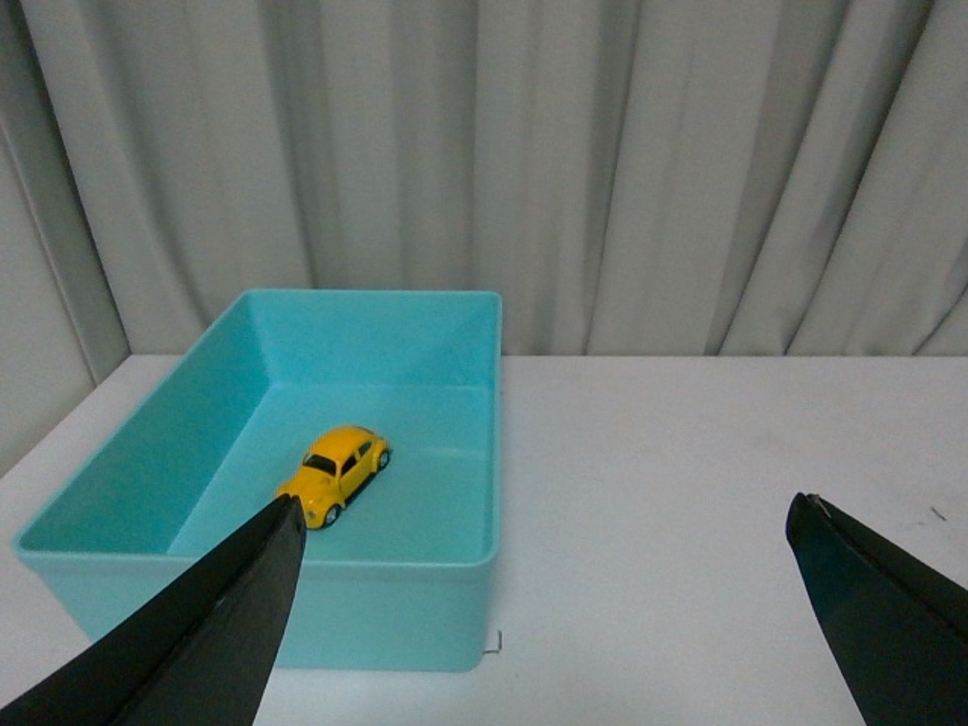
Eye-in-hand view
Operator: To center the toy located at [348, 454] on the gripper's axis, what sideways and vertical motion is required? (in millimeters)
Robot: 105 millimeters to the left; 199 millimeters down
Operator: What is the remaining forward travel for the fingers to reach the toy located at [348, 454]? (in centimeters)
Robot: 26.9 centimeters
